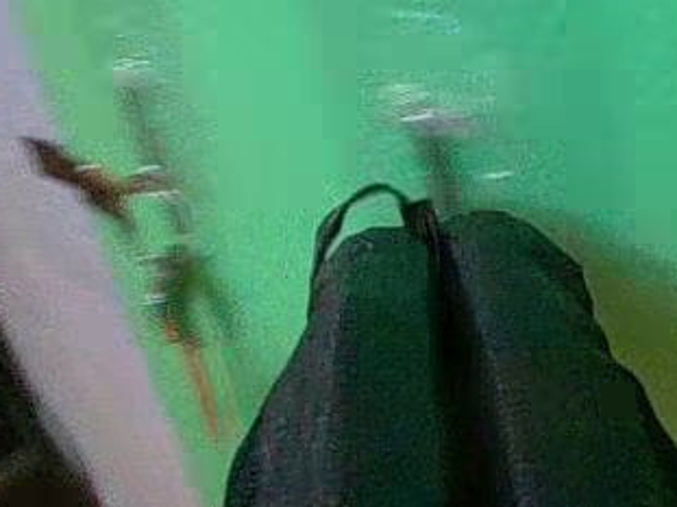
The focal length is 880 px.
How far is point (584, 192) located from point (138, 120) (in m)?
0.127

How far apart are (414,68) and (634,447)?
0.051 m

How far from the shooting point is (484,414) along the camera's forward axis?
71 mm

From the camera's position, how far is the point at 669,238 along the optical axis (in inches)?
3.20

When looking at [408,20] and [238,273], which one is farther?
[238,273]

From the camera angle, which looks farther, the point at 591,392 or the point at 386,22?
the point at 386,22

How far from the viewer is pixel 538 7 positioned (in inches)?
3.21

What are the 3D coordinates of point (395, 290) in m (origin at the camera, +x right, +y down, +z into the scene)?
(0.005, 0.003, 0.085)

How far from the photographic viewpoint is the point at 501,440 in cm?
6.6

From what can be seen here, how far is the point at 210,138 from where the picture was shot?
0.162m

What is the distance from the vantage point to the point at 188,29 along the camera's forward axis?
15.0cm

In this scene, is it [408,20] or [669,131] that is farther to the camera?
[408,20]

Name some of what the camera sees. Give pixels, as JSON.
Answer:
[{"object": "small metal key ring", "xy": [362, 214]}]

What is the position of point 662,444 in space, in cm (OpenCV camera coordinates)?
(2.5, 1.5, 6.9)

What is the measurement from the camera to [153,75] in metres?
0.173

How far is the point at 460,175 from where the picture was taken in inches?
4.04

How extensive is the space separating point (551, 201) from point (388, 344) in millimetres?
28
